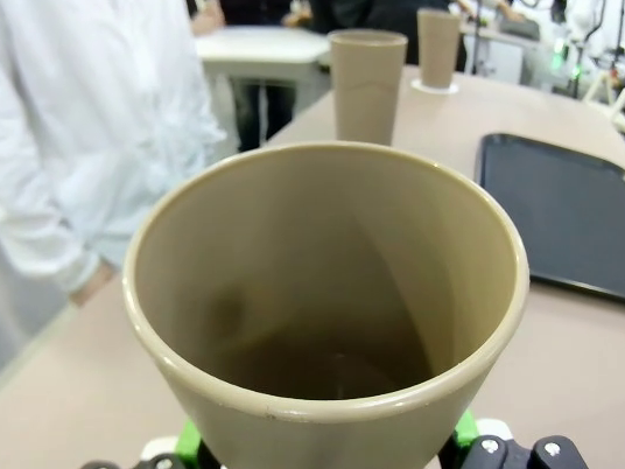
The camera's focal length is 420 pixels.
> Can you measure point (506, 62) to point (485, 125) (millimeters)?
2126 mm
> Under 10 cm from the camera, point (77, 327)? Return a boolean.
false
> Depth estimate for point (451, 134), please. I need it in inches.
24 in
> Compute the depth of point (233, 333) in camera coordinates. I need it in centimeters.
13 cm
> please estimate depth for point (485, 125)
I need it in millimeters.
660 mm
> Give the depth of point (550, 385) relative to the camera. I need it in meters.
0.26 m
